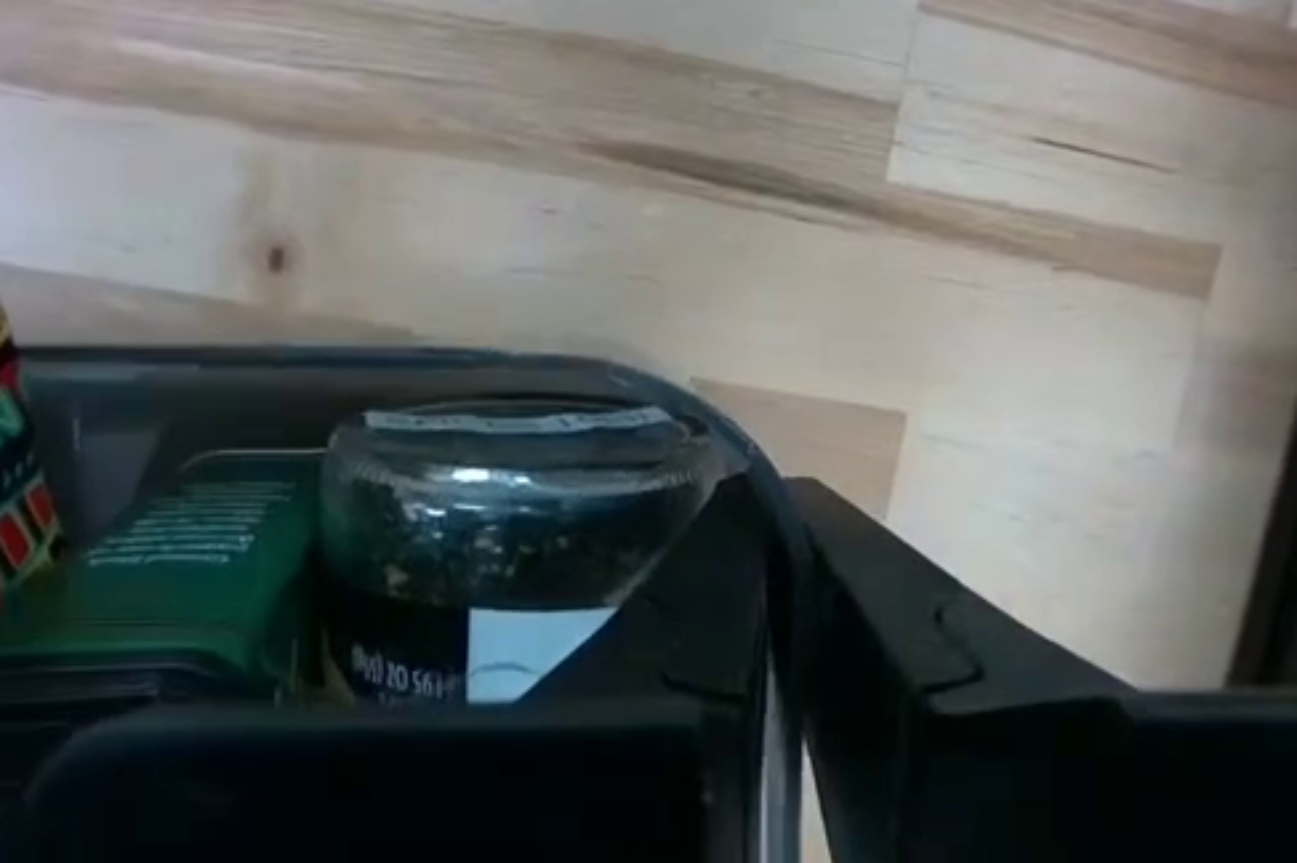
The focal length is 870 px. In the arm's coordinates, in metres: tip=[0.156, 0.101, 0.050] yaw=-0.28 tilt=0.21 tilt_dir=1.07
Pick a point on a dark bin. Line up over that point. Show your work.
Dark bin: pixel (105, 403)
Spot straight below the gripper: (747, 422)
Gap right in the picture ≈ -0.118 m
Gap up in the picture ≈ 0.006 m
Picture right, in the arm's axes = (cos(yaw), sin(yaw)) = (cos(-0.28), sin(-0.28)) = (0.961, -0.276)
Picture up, in the arm's axes = (-sin(yaw), cos(yaw)) = (0.276, 0.961)
Move = gap right * picture right + gap up * picture up = -0.118 * (0.961, -0.276) + 0.006 * (0.276, 0.961) = (-0.112, 0.038) m
Target = tip + move = (0.156, 0.101) + (-0.112, 0.038) = (0.044, 0.139) m
Length of the move = sqrt((-0.112)^2 + 0.038^2) = 0.118 m
Lined up already (within 0.02 m)? 0.118 >= 0.02, so no
